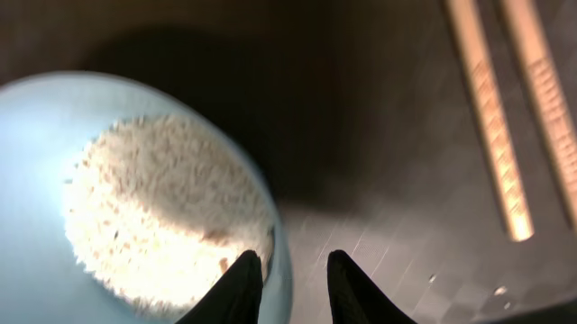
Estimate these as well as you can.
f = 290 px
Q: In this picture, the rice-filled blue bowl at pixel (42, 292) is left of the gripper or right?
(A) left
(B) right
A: A
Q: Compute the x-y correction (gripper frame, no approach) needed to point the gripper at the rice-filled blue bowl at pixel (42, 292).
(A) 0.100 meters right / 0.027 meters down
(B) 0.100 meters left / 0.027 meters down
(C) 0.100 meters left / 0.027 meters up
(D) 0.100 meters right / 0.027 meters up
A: B
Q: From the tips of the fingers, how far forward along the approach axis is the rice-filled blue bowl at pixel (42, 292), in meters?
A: 0.012 meters
